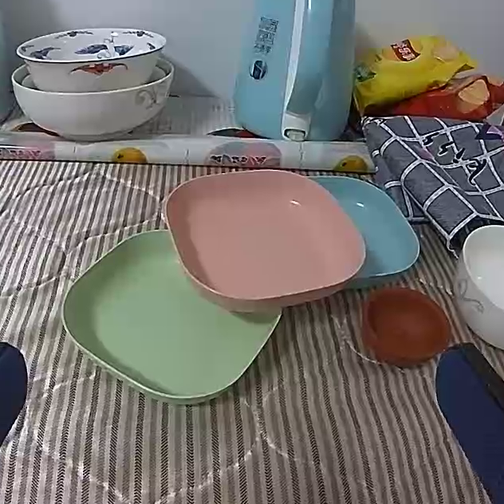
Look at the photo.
**Question:** For my lab report, what is the width of the pink plate near (264,238)?
**Answer:** Approximately 0.139 m

**Question:** Is the blue plate near (380,230) or the green plate near (154,331) the nearer one?
**Answer:** The green plate

